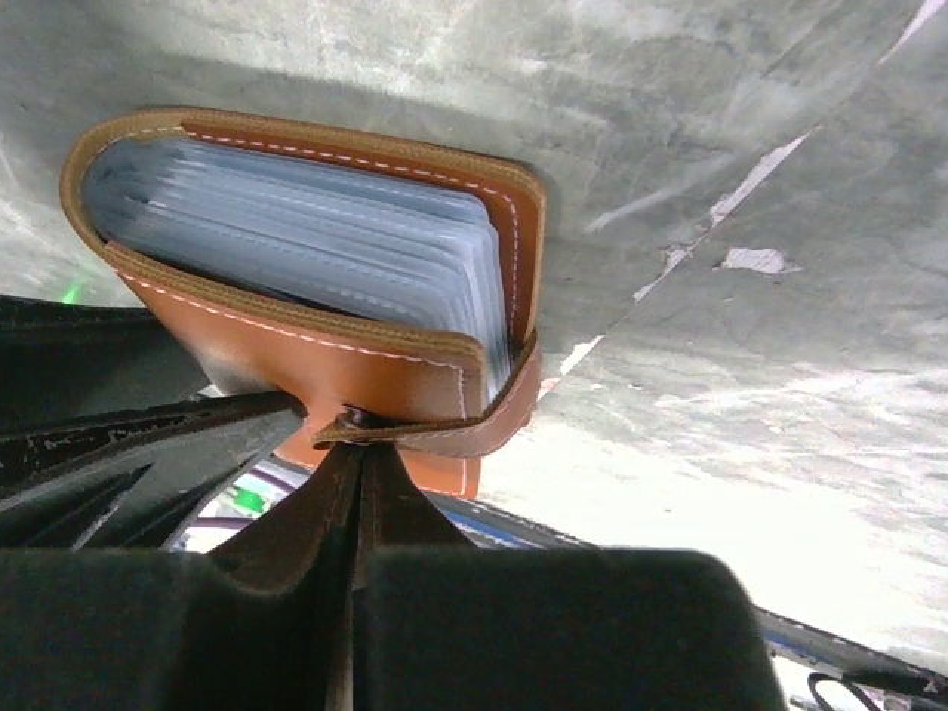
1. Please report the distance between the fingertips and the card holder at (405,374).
~5.5 cm
